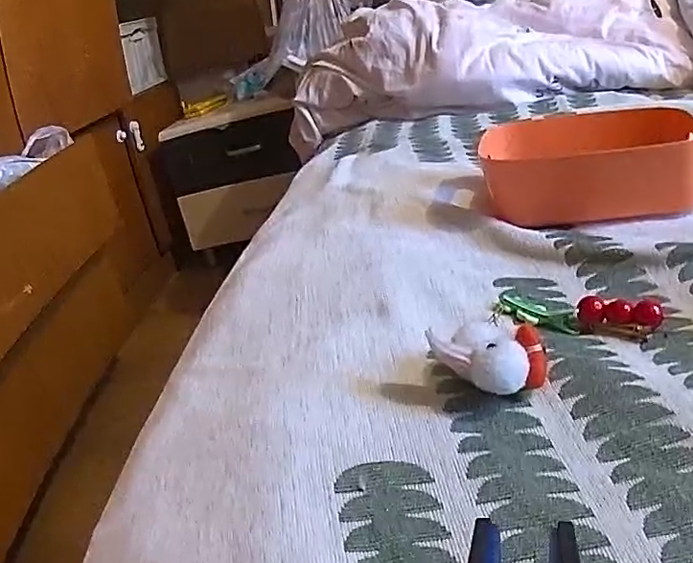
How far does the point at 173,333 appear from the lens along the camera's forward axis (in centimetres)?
143.0

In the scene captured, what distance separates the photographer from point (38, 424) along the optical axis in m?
0.919

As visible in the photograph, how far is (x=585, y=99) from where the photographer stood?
83.7 cm

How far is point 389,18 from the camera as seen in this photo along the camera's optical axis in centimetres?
94.7

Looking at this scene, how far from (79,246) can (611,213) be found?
36.87 inches

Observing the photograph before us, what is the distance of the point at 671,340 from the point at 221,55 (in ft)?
5.653

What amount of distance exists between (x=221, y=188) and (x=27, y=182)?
741 millimetres

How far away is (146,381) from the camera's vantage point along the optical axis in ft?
4.147

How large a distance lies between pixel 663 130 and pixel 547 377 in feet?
1.168

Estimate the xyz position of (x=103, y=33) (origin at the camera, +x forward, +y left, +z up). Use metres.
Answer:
(1.353, 0.663, 0.648)

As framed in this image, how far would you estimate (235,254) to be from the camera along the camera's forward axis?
67.47 inches

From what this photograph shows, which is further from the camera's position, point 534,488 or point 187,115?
point 187,115

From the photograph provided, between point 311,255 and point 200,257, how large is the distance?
1309 millimetres

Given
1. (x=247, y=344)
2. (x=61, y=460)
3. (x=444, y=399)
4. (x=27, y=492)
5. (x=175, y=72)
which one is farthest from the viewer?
(x=175, y=72)

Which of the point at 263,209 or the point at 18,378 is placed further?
the point at 263,209

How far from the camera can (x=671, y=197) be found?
0.433 m

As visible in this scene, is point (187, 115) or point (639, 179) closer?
point (639, 179)

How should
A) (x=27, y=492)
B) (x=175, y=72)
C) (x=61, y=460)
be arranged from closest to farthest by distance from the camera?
(x=27, y=492) → (x=61, y=460) → (x=175, y=72)

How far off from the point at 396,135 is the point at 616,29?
0.482 m

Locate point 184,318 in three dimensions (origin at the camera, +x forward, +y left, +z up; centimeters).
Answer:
(149.0, 42.1, -8.1)

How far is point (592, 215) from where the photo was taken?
1.505ft

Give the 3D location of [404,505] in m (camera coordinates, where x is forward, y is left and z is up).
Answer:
(0.245, -0.023, -0.097)

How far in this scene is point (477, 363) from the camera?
28.4 cm
